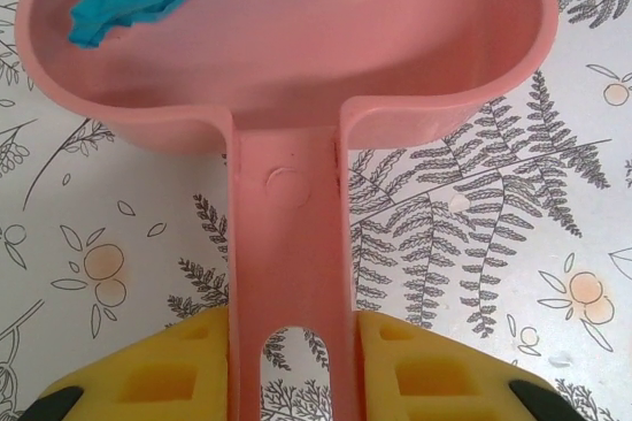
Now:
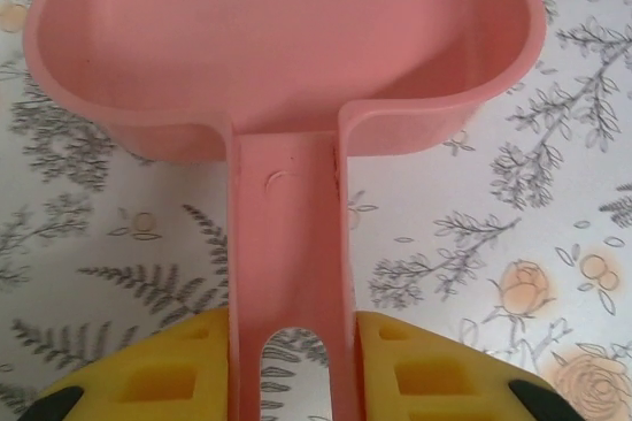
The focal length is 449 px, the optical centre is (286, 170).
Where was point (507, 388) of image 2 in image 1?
on the gripper
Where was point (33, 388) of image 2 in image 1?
hidden
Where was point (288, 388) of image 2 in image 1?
[525, 239]
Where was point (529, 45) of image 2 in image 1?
moved
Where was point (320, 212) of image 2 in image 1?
moved
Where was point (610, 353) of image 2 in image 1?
out of view
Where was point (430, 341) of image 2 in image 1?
on the gripper
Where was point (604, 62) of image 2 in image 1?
out of view
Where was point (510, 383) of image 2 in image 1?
on the gripper
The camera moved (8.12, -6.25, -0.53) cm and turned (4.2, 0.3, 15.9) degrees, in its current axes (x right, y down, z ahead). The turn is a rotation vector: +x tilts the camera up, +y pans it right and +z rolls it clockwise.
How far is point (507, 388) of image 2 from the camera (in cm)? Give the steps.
Same point in image 1: it moves with the camera, so can't triangulate
Estimated depth ≈ 6.1 cm
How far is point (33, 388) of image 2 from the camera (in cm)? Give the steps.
Same point in image 1: hidden, so can't triangulate
Estimated depth ≈ 15.3 cm
